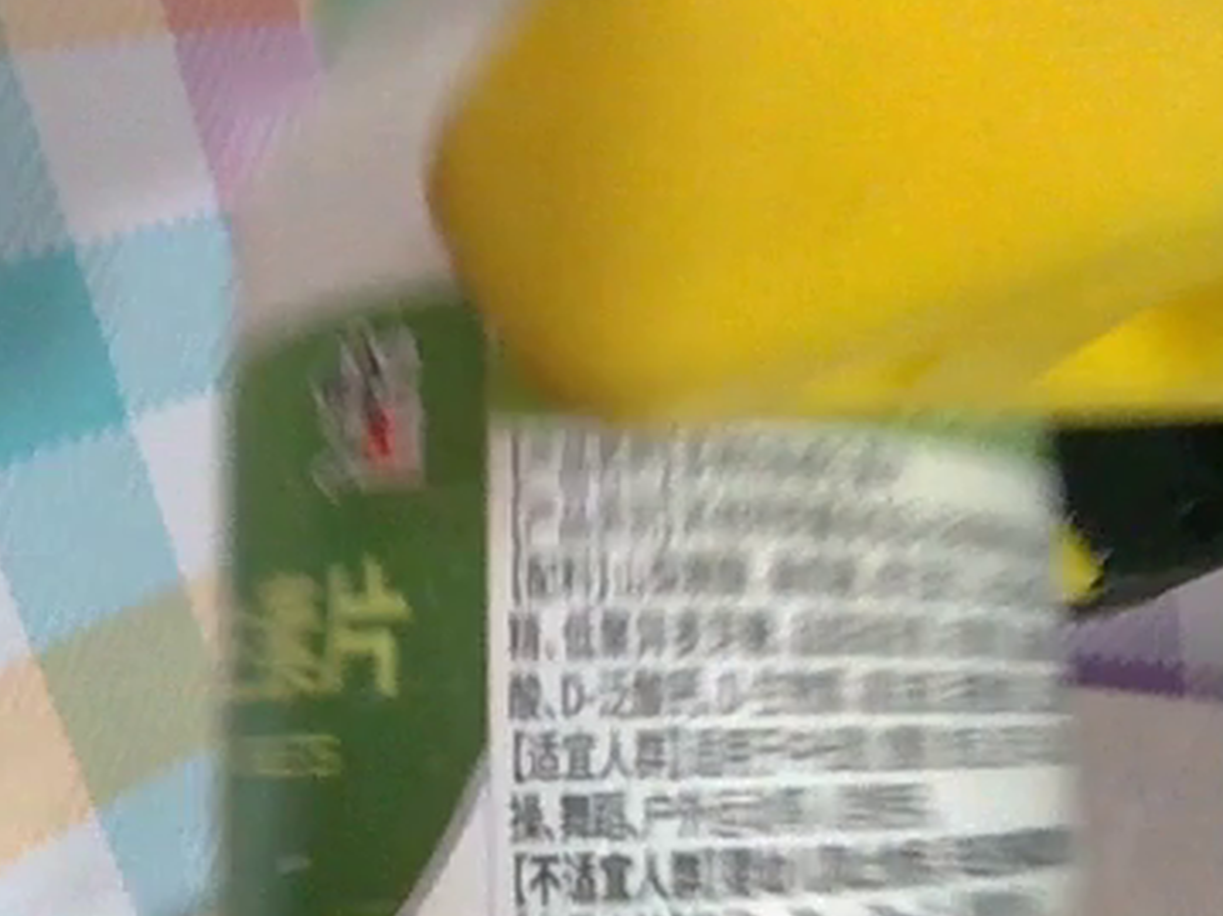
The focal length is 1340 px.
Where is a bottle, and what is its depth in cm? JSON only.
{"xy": [648, 907], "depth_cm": 5.8}
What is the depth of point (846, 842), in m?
0.060
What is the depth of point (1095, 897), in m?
0.580
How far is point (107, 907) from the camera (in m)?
0.669
